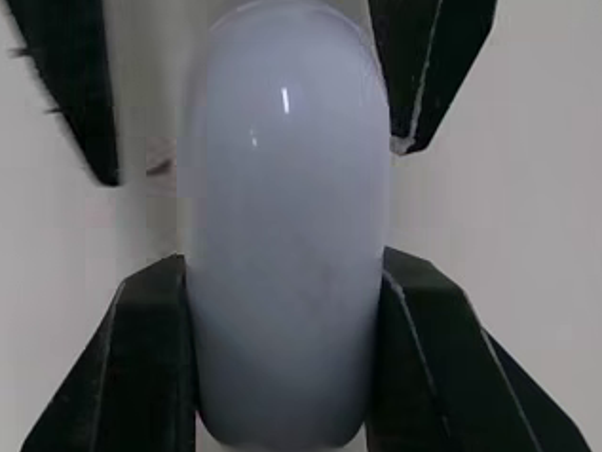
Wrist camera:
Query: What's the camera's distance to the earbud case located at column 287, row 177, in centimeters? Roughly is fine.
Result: 7 cm.
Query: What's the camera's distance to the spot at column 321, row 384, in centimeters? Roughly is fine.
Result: 8 cm.
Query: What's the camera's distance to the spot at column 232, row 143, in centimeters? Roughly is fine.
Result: 7 cm.
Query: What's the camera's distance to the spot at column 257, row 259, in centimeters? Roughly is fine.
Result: 7 cm.
